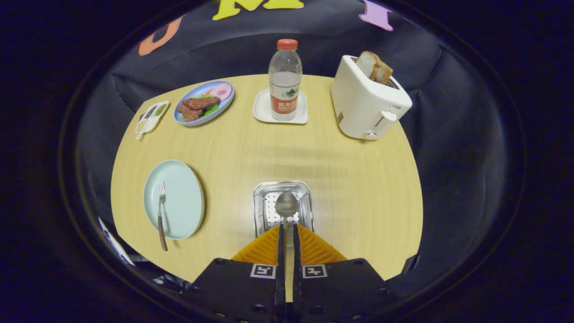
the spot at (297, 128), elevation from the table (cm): 0
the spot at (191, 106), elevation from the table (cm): 4
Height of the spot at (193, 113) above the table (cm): 3
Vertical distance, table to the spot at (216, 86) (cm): 3
